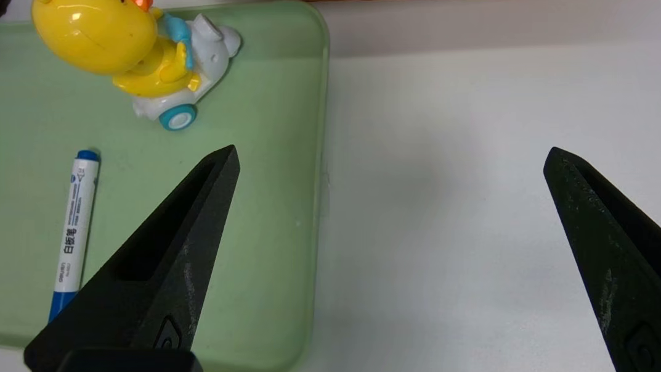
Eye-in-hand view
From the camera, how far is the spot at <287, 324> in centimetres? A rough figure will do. 27 centimeters
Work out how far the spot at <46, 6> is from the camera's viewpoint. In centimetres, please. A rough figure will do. 20 centimeters
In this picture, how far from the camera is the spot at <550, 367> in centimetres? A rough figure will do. 23 centimeters
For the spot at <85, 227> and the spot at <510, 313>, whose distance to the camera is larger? the spot at <85, 227>
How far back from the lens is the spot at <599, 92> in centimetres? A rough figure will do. 24 centimeters
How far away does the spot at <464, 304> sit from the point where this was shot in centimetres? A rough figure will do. 24 centimeters
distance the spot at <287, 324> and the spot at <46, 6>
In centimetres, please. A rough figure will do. 22 centimeters
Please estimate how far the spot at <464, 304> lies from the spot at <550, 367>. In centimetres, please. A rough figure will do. 6 centimeters
